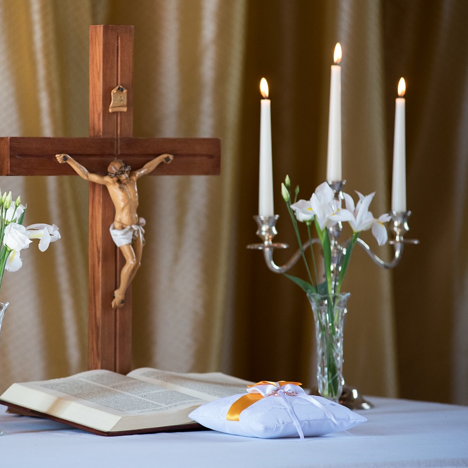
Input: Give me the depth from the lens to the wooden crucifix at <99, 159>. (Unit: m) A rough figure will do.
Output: 2.18 meters.
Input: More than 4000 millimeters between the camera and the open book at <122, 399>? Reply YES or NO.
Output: NO.
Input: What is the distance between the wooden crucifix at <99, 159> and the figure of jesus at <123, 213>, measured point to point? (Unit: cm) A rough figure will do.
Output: 10 centimeters.
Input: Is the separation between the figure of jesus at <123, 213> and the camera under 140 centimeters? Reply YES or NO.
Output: NO.
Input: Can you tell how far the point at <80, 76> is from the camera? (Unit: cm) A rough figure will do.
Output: 262 centimeters.
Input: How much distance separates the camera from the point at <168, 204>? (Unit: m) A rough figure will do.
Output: 2.66 meters.
